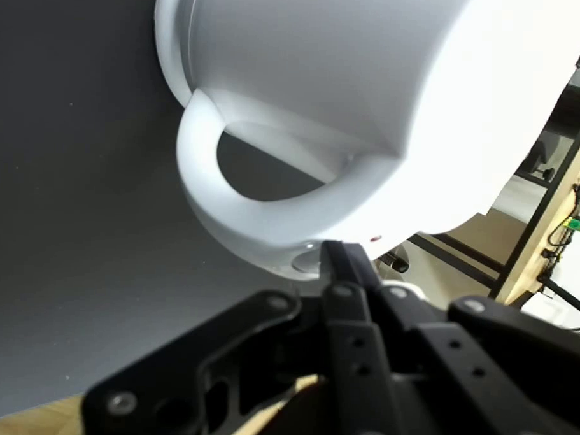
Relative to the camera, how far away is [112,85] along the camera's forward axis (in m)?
0.264

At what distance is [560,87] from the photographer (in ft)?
0.784

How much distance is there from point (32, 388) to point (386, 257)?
2.289 meters

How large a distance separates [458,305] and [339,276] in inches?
1.33

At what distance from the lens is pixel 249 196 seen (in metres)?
0.390

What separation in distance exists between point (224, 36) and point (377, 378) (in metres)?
0.185

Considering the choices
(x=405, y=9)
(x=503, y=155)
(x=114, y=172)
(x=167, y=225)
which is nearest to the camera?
(x=405, y=9)

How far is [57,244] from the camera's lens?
0.287m

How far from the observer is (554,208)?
1472 millimetres

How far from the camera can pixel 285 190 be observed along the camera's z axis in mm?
420

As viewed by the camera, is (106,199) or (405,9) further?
(106,199)

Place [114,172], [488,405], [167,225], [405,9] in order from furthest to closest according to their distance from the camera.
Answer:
[167,225], [114,172], [405,9], [488,405]

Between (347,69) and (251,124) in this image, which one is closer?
(347,69)

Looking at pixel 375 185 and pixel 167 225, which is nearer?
pixel 375 185

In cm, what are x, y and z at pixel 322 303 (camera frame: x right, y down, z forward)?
(0.8, 2.3, 12.4)

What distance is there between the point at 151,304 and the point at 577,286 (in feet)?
6.365

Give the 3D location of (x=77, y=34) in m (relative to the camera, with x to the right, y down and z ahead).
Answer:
(-0.111, -0.096, 0.238)

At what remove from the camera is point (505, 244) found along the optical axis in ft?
6.024

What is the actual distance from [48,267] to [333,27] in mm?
229

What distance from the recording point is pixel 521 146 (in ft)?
0.796

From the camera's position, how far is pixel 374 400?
0.079m

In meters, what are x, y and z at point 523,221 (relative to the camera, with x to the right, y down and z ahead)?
(0.956, 0.019, 1.987)

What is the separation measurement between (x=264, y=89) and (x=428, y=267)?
90.56 inches
